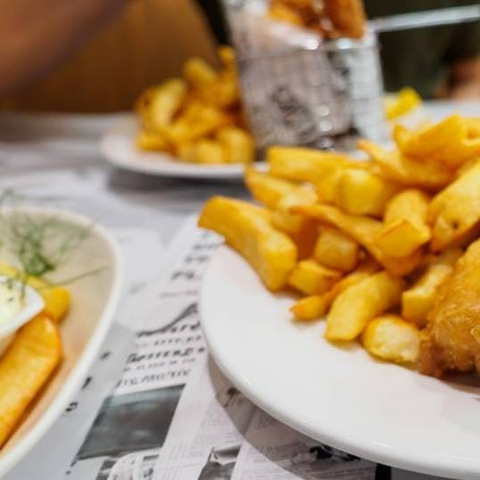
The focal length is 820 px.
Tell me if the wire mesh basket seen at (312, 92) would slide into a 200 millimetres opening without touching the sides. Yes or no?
Yes
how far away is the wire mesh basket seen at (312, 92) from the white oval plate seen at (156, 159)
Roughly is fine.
148 millimetres
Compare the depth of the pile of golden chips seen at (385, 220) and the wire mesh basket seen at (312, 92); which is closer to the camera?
The pile of golden chips
